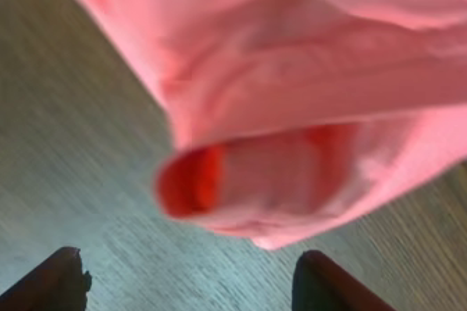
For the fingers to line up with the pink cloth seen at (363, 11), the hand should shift 5.4 cm right.
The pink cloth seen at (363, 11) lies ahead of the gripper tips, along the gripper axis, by 6.7 cm.
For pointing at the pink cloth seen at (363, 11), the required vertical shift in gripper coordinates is up.
